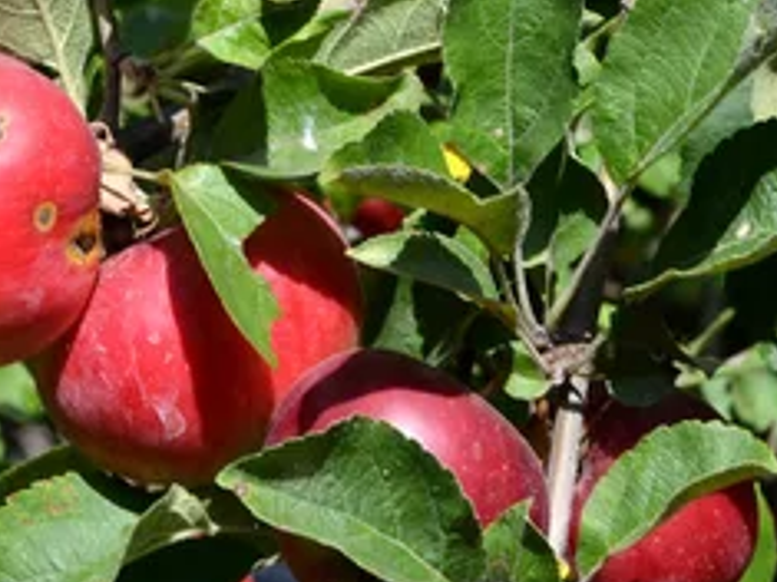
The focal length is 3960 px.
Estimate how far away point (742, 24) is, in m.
0.832
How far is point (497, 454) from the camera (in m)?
0.829
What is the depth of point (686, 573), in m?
0.861
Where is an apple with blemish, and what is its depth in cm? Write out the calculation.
Position in the image: (193, 352)
Edge pixels: (64, 434), (345, 249)
Apparent size = √((345 − 64)² + (434 − 249)²) = 336 px
Actual size ≈ 7.4 cm
Depth = focal length × actual size ÷ apparent size = 3960 × 7.4 ÷ 336 = 87.2 cm
